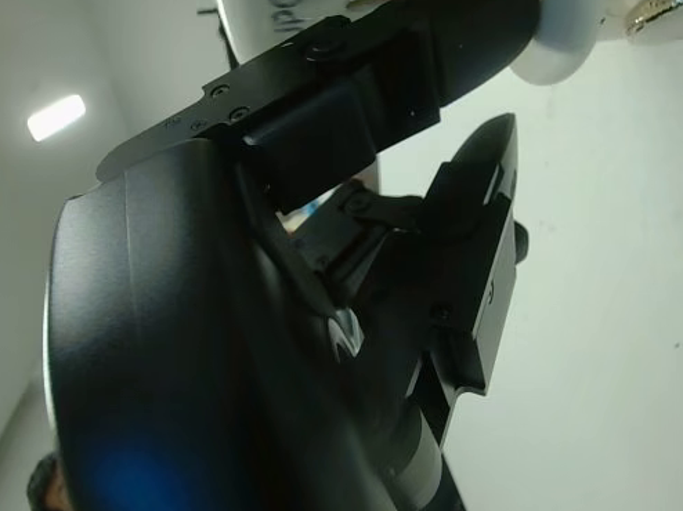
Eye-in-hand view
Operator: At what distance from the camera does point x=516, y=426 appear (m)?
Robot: 0.325 m
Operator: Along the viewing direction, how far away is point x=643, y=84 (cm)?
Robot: 15.4 cm
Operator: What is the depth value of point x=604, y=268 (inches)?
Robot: 7.7 in
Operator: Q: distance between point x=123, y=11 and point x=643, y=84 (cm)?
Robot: 386.2 cm
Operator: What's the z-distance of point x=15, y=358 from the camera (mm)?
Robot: 2500 mm
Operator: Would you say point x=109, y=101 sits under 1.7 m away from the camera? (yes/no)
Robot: no
